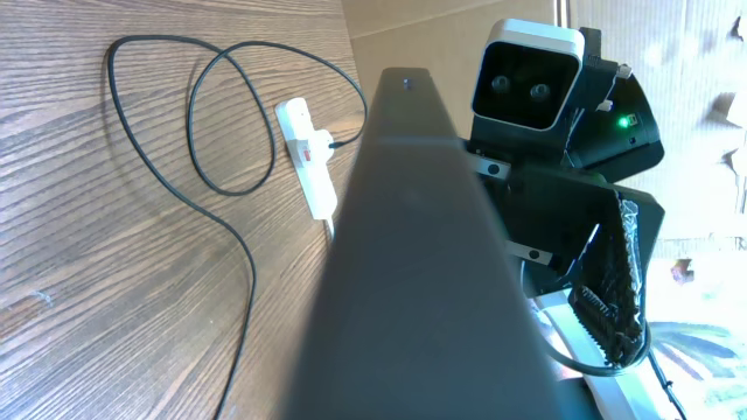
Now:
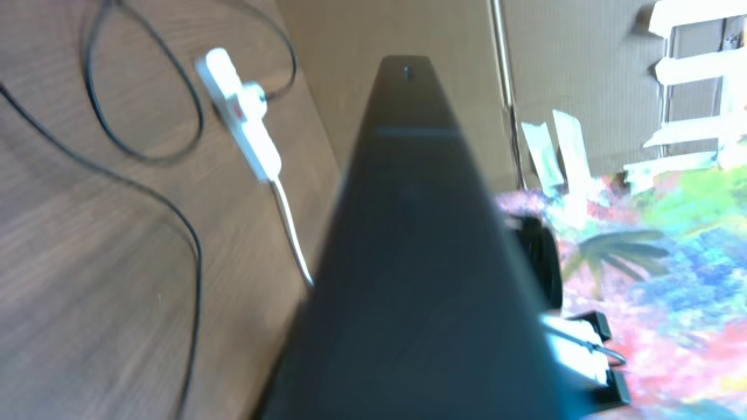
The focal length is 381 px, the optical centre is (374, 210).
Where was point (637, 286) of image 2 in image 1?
[697, 386]
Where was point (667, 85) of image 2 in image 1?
[743, 176]
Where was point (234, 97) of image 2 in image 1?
[305, 141]
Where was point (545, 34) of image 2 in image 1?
hidden
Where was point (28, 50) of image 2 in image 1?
[150, 95]
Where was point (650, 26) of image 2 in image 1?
[729, 115]
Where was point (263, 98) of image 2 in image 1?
[331, 145]
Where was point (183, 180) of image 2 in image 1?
[250, 214]
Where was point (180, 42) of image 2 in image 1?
[267, 90]
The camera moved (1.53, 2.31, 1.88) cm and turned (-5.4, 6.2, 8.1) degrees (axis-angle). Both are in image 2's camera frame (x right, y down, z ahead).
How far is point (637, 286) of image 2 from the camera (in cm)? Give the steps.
In image 1: (697, 386)
Lens distortion: small
With the camera's turn undone = (697, 386) rotated by (5.4, -6.2, -8.1) degrees = (640, 294)
Shift in y = 294 - 286 = 8 px, too small to triangulate
Depth ≈ 103.8 cm
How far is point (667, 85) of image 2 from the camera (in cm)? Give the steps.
In image 1: (743, 176)
Lens distortion: small
With the camera's turn undone = (743, 176) rotated by (5.4, -6.2, -8.1) degrees = (666, 99)
Shift in y = 99 - 85 = 14 px
Pixels from centre = 99 - 210 = -111 px
Depth = (focal length × move down - pixels from centre × move ahead) / shift = (381 × 2.31 - (-111) × 1.88) / 14 = (880.11 - (-208.68)) / 14 = 1088.79 / 14 = 77.8 cm
